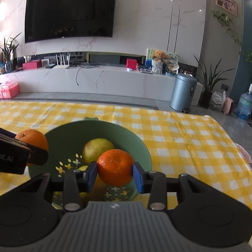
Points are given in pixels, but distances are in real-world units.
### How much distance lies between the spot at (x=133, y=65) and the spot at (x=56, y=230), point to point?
Around 71.4 in

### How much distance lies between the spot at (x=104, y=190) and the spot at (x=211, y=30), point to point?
Around 91.0 in

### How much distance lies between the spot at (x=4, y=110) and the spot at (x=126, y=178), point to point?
Around 23.4 in

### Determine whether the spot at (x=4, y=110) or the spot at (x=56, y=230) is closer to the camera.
The spot at (x=56, y=230)

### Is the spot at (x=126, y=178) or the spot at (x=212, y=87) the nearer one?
The spot at (x=126, y=178)

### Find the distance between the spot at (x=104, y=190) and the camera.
Around 8.3 in

